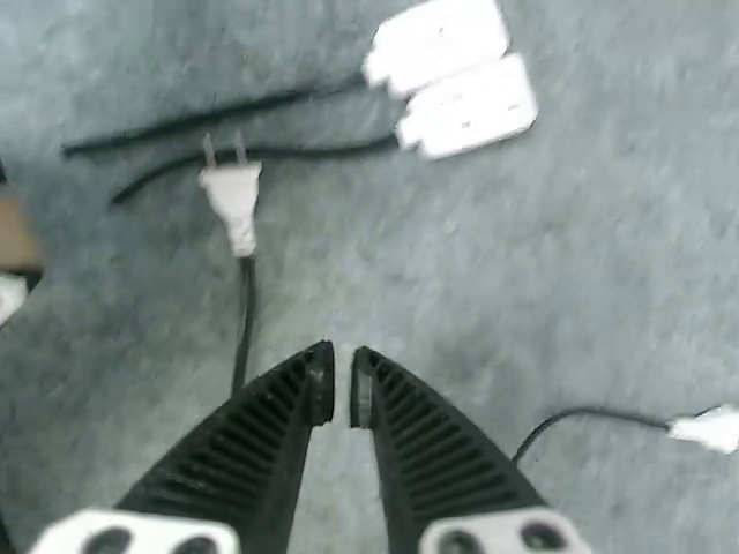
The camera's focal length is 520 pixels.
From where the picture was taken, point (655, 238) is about 27 centimeters away.
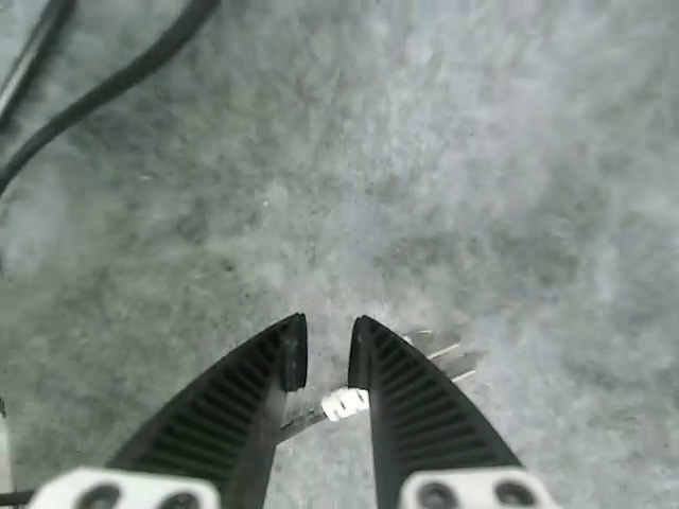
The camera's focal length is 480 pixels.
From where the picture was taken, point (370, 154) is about 14 centimeters away.
